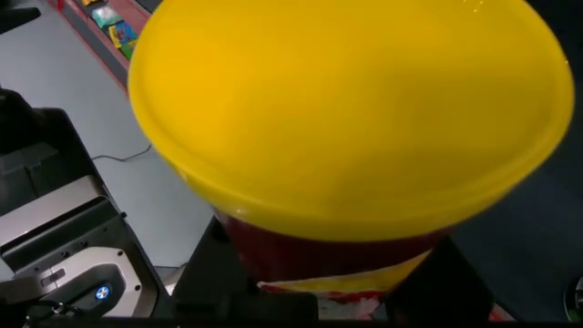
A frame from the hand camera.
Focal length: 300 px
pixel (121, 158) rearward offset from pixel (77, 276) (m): 1.03
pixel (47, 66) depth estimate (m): 1.72
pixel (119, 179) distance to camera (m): 1.39
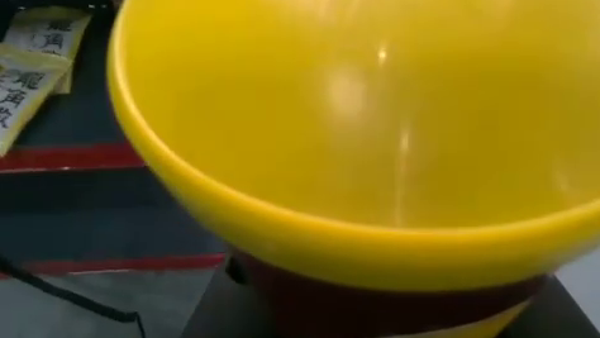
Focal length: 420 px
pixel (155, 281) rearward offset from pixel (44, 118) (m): 0.37
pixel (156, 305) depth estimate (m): 1.03
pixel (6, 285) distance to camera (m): 1.04
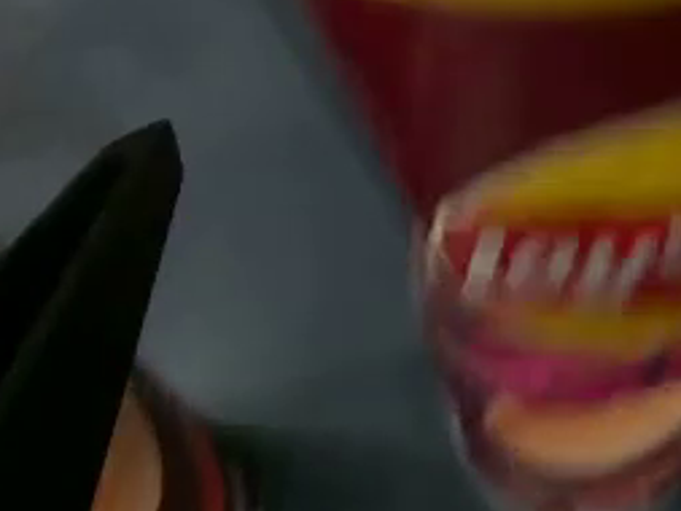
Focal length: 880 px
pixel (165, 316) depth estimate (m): 0.27
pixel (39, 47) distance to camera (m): 0.34
